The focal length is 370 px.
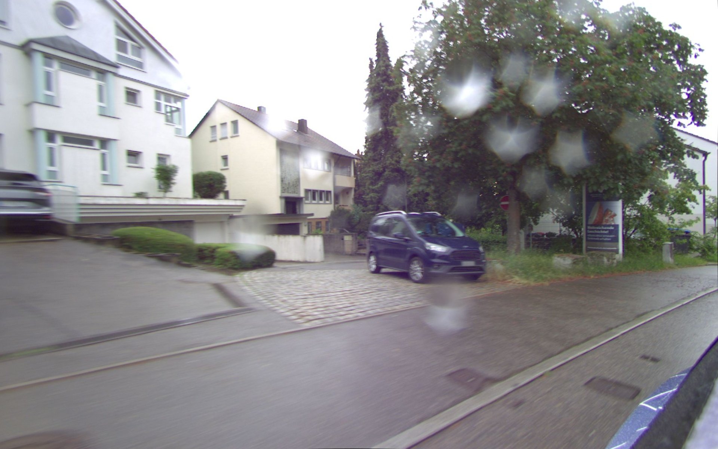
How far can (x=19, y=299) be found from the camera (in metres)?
5.00

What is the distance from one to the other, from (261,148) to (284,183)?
3.06 meters

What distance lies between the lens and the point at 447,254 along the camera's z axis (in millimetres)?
8042

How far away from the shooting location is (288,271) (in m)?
10.2

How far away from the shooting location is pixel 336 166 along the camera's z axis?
121 ft

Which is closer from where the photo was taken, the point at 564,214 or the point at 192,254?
the point at 192,254

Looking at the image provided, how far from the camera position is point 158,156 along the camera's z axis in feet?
67.3

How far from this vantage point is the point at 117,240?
30.0ft

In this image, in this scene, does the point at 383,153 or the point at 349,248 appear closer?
the point at 349,248

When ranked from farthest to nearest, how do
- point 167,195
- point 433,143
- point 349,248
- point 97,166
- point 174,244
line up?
point 349,248, point 167,195, point 97,166, point 433,143, point 174,244

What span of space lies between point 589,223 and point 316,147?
20572 millimetres

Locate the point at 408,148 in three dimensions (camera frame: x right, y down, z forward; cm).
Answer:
(171, -216, 1163)

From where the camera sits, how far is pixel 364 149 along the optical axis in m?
30.8

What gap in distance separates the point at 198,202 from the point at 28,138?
6.58m

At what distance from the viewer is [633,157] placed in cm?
1006

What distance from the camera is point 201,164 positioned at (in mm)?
31664

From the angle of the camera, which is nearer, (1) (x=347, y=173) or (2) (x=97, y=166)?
(2) (x=97, y=166)

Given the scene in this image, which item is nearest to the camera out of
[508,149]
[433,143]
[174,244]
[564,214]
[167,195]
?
[174,244]

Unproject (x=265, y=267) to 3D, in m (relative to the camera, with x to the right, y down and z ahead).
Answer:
(-2.87, 1.46, 12.03)

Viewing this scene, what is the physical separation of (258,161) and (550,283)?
2345cm

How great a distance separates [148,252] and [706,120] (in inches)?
612

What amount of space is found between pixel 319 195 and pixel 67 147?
750 inches

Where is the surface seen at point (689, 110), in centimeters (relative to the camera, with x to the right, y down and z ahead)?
(935, -295, 1037)
